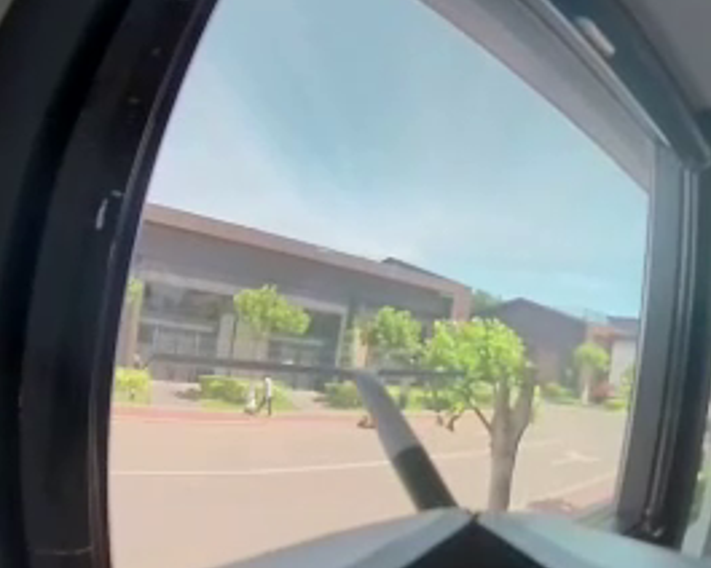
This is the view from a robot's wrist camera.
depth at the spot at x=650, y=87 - 45.2 centimeters
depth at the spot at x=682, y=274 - 57.0 centimeters
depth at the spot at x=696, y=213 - 57.0 centimeters
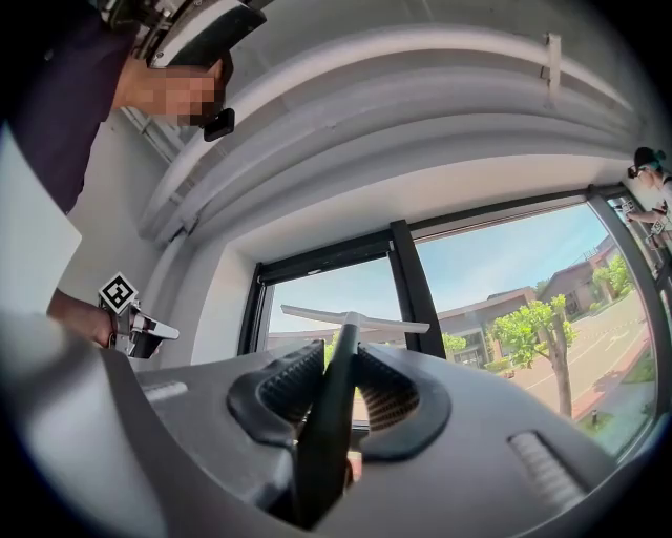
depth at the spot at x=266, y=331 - 87.9 centimeters
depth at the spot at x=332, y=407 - 7.4 centimeters
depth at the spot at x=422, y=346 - 44.7 centimeters
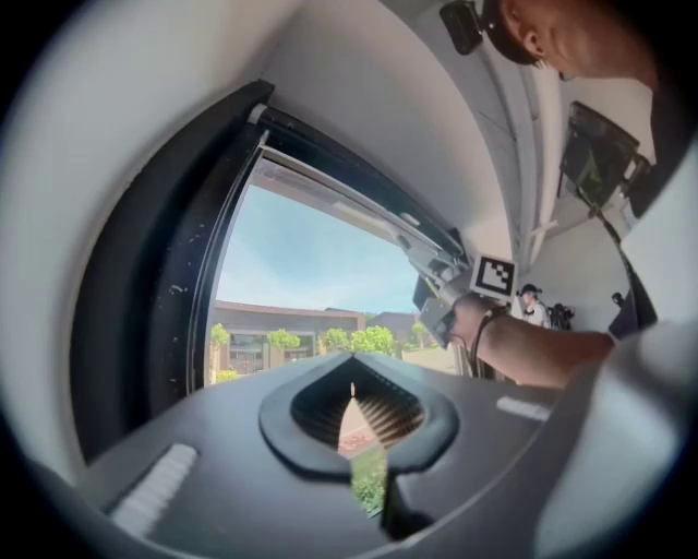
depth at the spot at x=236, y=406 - 4.6 centimeters
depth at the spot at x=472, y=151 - 33.7 centimeters
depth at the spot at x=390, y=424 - 7.2 centimeters
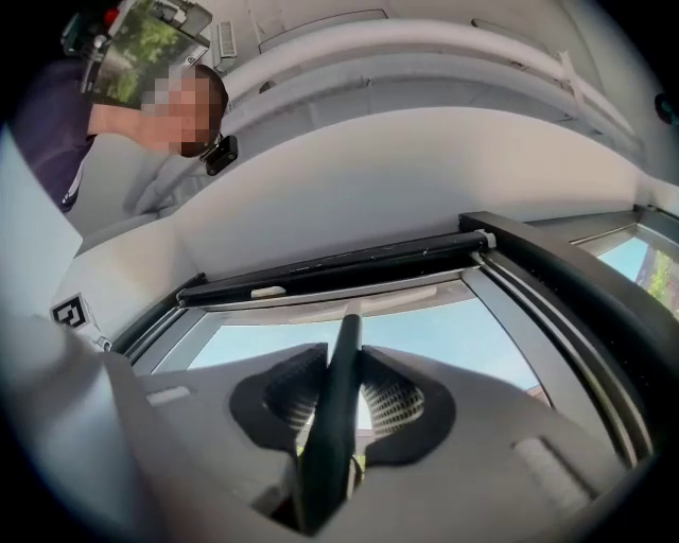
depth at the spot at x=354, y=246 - 36.7 centimeters
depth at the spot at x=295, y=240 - 37.8 centimeters
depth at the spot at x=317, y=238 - 36.9 centimeters
